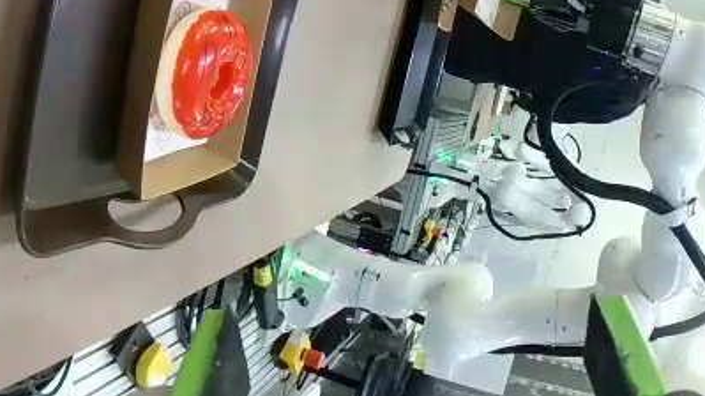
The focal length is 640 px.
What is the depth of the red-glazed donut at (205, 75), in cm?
43.7
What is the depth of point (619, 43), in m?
0.79
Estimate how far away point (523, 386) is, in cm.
502.2
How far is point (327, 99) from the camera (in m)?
0.77
